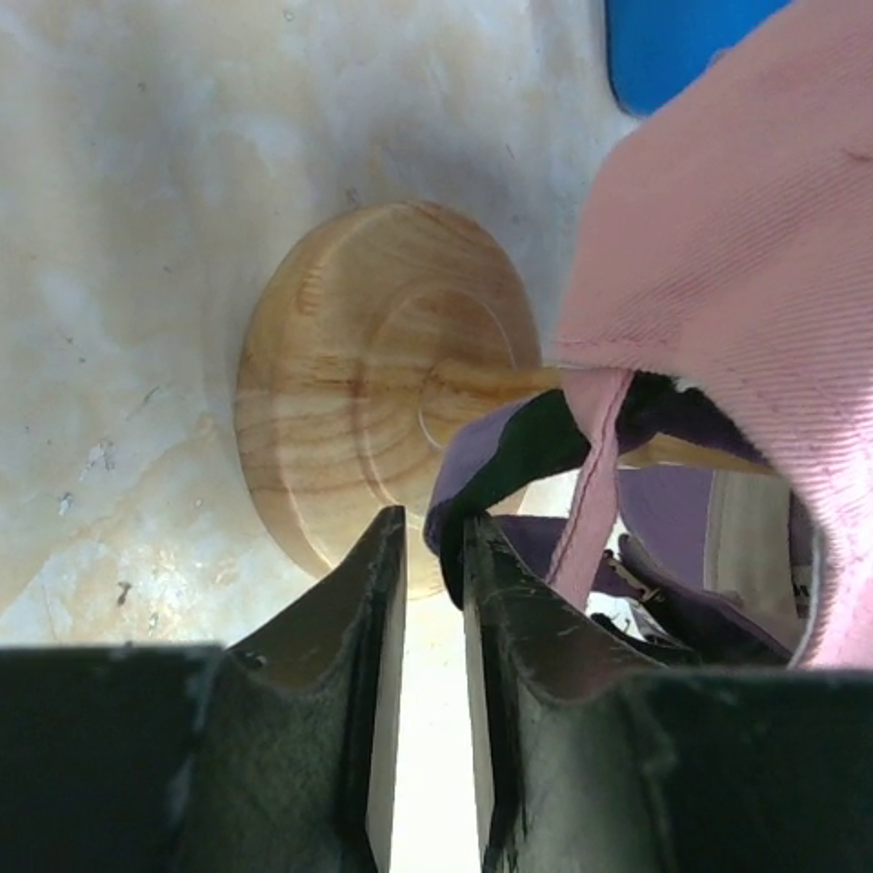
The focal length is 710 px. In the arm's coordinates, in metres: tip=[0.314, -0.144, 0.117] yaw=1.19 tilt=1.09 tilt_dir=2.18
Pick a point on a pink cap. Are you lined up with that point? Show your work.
Pink cap: at (822, 237)
Going straight down, the gripper lands at: (192, 491)
Gap right in the picture ≈ 0.015 m
Gap up in the picture ≈ 0.051 m
Picture right, in the arm's axes = (cos(yaw), sin(yaw)) = (cos(1.19), sin(1.19)) = (0.372, 0.928)
Picture up, in the arm's axes = (-sin(yaw), cos(yaw)) = (-0.928, 0.372)
Move = gap right * picture right + gap up * picture up = 0.015 * (0.372, 0.928) + 0.051 * (-0.928, 0.372) = (-0.042, 0.033) m
New position = tip + move = (0.314, -0.144) + (-0.042, 0.033) = (0.272, -0.111) m
Distance to move = sqrt((-0.042)^2 + 0.033^2) = 0.053 m
Lined up (within 0.02 m)? 0.053 >= 0.02, so no
